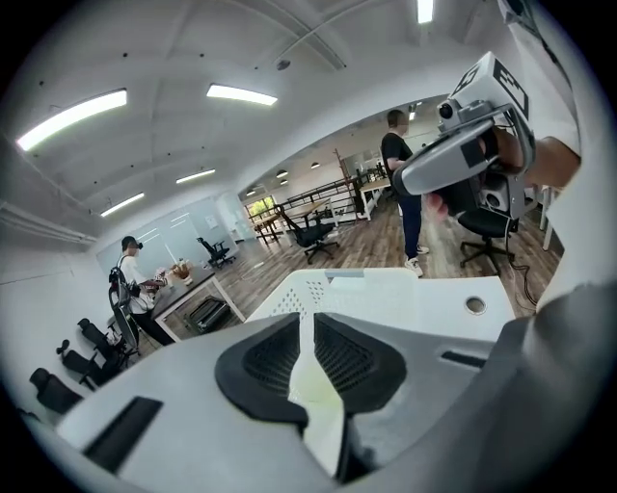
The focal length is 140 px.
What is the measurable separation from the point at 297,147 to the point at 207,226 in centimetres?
383.7

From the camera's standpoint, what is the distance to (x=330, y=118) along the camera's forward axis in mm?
2554

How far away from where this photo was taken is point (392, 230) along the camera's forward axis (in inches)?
93.02

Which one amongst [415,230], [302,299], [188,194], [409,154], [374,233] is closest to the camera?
[302,299]

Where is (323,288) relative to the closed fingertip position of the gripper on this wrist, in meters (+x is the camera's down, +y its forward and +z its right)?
(0.044, 0.201, 0.027)

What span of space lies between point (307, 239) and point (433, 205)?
2036mm

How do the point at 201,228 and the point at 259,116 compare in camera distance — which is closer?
the point at 259,116

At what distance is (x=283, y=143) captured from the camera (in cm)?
339.0

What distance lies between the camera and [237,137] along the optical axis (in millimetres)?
3656

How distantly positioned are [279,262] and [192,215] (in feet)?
11.87

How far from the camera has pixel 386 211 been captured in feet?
10.85

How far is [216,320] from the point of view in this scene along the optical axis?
5.734 feet

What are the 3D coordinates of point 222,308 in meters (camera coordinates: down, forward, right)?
(0.897, 1.752, -1.183)

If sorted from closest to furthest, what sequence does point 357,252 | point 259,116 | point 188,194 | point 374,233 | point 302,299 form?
1. point 302,299
2. point 357,252
3. point 374,233
4. point 259,116
5. point 188,194

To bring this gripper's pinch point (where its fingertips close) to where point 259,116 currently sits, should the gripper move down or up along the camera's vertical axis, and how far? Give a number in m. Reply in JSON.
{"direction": "up", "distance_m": 3.564}

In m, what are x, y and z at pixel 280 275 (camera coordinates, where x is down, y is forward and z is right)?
(0.538, 2.405, -0.465)

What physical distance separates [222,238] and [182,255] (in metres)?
1.48

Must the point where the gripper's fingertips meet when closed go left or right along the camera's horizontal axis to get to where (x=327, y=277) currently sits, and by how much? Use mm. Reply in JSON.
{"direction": "right", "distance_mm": 33}

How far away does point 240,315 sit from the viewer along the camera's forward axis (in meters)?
1.60

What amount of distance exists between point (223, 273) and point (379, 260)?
3.68 meters

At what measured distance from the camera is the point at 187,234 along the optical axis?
385.6 centimetres

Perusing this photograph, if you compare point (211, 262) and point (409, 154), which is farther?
point (211, 262)

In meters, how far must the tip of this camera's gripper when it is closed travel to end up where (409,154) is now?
1.61

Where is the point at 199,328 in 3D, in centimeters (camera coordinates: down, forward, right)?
(110.7, 147.4, -141.3)

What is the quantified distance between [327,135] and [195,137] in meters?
3.29

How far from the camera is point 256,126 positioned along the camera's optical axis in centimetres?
339.9

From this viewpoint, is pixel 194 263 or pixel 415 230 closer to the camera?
pixel 415 230
